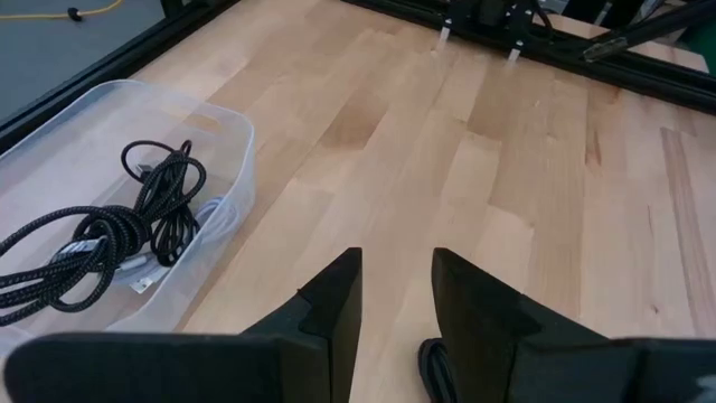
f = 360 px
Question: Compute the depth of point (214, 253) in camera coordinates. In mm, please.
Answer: about 294 mm

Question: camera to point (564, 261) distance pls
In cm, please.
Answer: about 34.0 cm

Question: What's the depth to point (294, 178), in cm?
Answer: about 36.9 cm

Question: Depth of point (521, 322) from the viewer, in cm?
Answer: about 6.3 cm

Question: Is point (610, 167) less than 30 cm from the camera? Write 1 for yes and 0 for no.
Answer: 0

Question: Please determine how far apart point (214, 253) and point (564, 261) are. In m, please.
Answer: about 0.315 m

